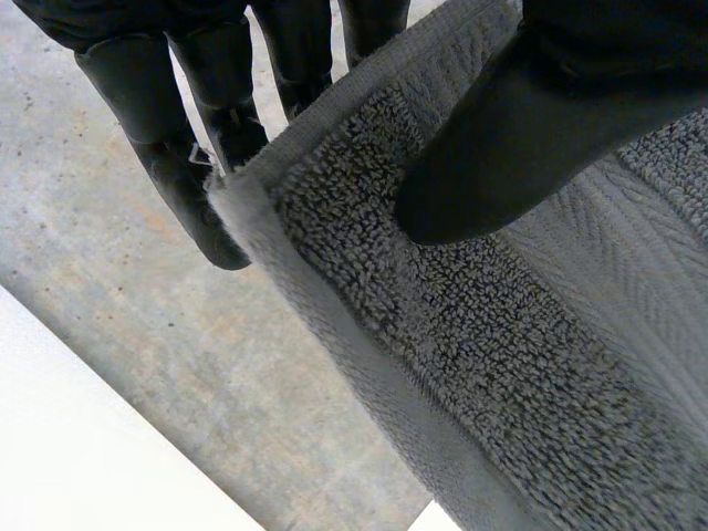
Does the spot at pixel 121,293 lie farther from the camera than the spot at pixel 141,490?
Yes
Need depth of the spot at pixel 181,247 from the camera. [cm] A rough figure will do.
65cm
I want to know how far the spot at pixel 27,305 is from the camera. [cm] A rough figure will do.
63cm
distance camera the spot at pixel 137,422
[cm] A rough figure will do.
62cm
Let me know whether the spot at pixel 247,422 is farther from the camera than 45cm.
Yes
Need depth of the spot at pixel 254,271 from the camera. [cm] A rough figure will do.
66cm
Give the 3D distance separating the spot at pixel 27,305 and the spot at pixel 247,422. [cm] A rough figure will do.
37cm
